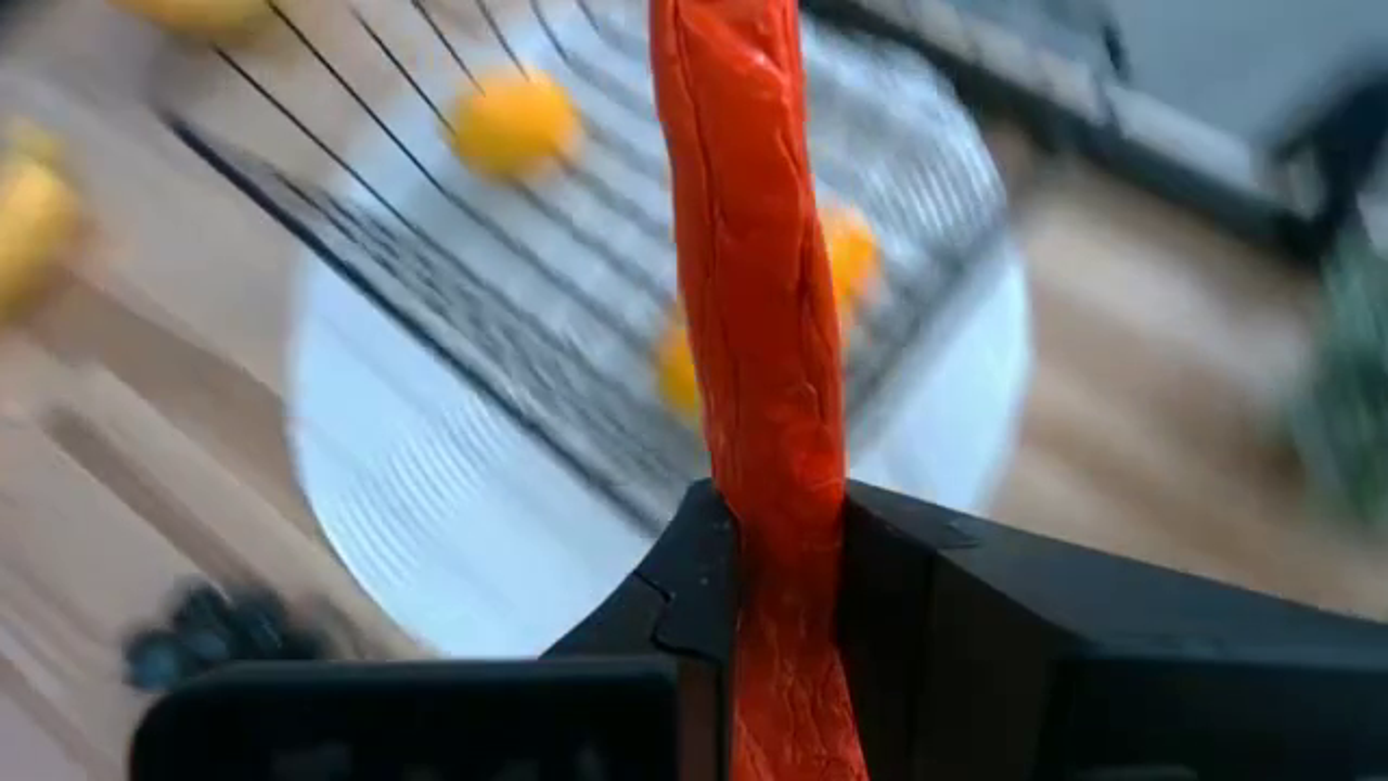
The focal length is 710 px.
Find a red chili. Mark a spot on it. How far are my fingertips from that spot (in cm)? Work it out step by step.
Where the fingertips would meet: at (776, 512), depth ~ 10.9 cm
Red chili: at (747, 259), depth ~ 8.4 cm
Forward = object depth - fingertip depth = 8.4 - 10.9 = -2.5 cm
Right of the fingertips ~ -0.6 cm
Down from the fingertips ~ -3.4 cm
Straight-line distance = sqrt(forward**2 + right**2 + down**2) = sqrt((-2.5)**2 + (-0.6)**2 + (-3.4)**2) = 4.3 cm
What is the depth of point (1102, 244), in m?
0.331
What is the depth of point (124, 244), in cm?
39.5
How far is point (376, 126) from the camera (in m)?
0.396
